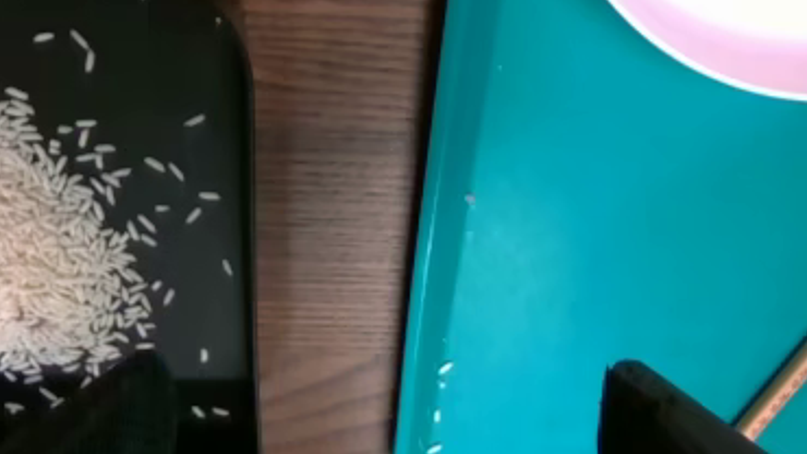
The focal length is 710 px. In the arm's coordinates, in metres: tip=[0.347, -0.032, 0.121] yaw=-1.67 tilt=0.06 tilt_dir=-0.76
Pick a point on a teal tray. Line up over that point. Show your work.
Teal tray: pixel (661, 210)
Spot straight below the gripper: (374, 79)
Error right in the image: about 0.094 m
Error up in the image: about -0.045 m
Image right, in the arm's axes = (cos(yaw), sin(yaw)) = (cos(-1.67), sin(-1.67)) = (-0.099, -0.995)
Image up, in the arm's axes = (-sin(yaw), cos(yaw)) = (0.995, -0.099)
Move = error right * image right + error up * image up = 0.094 * (-0.099, -0.995) + (-0.045) * (0.995, -0.099) = (-0.054, -0.089) m
Goal = tip + move = (0.347, -0.032) + (-0.054, -0.089) = (0.293, -0.121) m
Distance to move = sqrt((-0.054)^2 + (-0.089)^2) = 0.104 m
Lined up before moving (within 0.02 m)? 0.104 >= 0.02, so no
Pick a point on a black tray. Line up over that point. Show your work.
Black tray: pixel (166, 77)
Spot straight below the gripper: (374, 79)
Error right in the image: about -0.060 m
Error up in the image: about 0.001 m
Image right, in the arm's axes = (cos(yaw), sin(yaw)) = (cos(-1.67), sin(-1.67)) = (-0.099, -0.995)
Image up, in the arm's axes = (-sin(yaw), cos(yaw)) = (0.995, -0.099)
Move = error right * image right + error up * image up = -0.060 * (-0.099, -0.995) + 0.001 * (0.995, -0.099) = (0.007, 0.060) m
Goal = tip + move = (0.347, -0.032) + (0.007, 0.060) = (0.354, 0.028) m
Distance to move = sqrt(0.007^2 + 0.060^2) = 0.060 m
Lined up before moving (within 0.02 m)? 0.060 >= 0.02, so no
